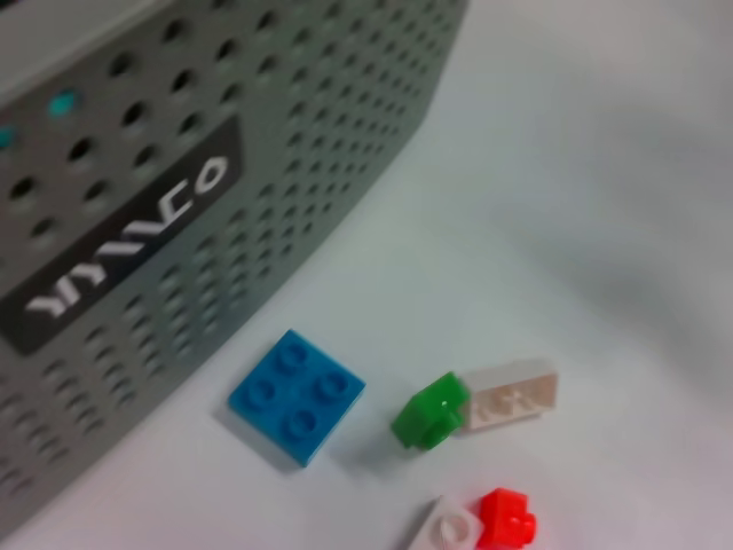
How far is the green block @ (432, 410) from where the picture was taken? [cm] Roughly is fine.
Maybe 20 cm.
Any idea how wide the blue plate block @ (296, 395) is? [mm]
It measures about 31 mm.
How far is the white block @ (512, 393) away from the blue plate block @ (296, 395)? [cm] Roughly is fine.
Estimated: 7 cm.
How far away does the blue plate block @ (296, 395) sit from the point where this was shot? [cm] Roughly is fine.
The camera is 22 cm from the blue plate block @ (296, 395).
